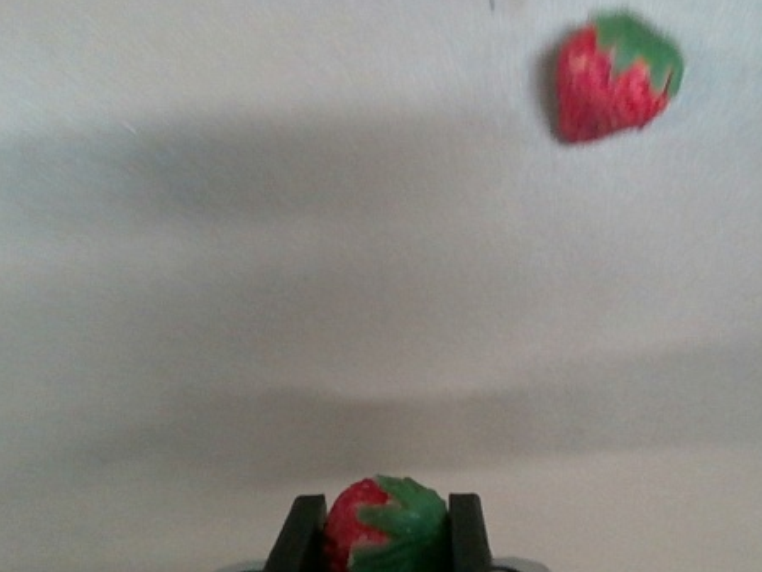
(1) From the middle of the image, which direction, left or right, should a sideways sweep go so that it meets the loose strawberry @ (613,78) on its way to the border?
Solution: Right.
(2) If paper is unrolled rightward across the image from beyond both, which of the small red strawberry @ (388,555) or the loose strawberry @ (613,78) vanishes under it second?
Solution: The loose strawberry.
